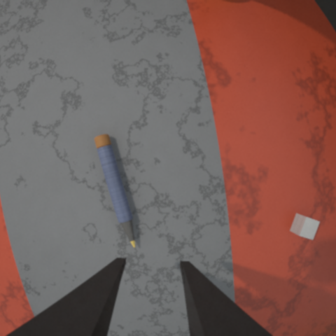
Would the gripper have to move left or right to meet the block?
right

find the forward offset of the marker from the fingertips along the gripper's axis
roughly 5.5 cm

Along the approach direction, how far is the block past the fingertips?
roughly 5.0 cm

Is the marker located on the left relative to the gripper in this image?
yep

